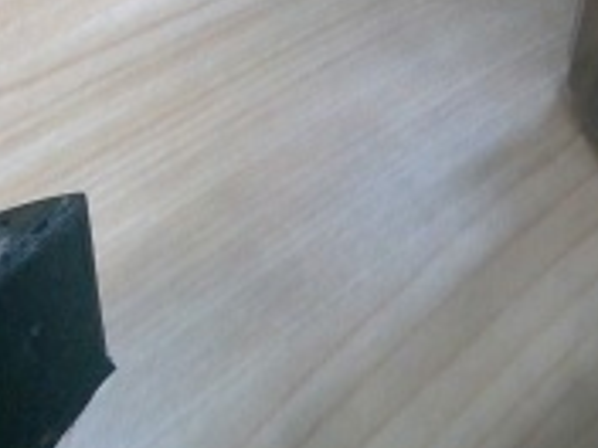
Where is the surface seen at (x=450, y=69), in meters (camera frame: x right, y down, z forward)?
(0.037, -0.037, 0.172)

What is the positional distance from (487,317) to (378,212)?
3.2 centimetres

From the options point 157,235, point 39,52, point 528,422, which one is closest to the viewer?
point 528,422

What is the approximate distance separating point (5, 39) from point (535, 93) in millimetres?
126

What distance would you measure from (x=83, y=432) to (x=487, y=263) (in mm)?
82

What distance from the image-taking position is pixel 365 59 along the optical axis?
17.5 centimetres

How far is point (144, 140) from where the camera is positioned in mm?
166

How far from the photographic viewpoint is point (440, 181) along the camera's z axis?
0.158 m

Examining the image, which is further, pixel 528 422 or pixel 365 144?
pixel 365 144

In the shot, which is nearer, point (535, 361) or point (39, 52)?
point (535, 361)

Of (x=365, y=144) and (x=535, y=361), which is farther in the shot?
(x=365, y=144)

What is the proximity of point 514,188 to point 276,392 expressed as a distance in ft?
0.218

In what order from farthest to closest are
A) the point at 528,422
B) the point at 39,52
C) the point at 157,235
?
the point at 39,52, the point at 157,235, the point at 528,422

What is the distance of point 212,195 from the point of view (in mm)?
158

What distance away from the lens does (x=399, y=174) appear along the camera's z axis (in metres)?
0.159

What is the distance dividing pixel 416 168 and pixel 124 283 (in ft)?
0.213

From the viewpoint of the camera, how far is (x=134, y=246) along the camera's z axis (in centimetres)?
15.3

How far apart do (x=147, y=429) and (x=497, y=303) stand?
0.228 ft

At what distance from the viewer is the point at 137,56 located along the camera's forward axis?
178mm

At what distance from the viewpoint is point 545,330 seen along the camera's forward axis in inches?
5.51

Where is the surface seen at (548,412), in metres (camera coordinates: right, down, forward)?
(0.046, 0.035, 0.133)

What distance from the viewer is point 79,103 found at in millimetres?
171

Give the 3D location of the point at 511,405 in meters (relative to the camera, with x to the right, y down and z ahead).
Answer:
(0.040, 0.034, 0.134)
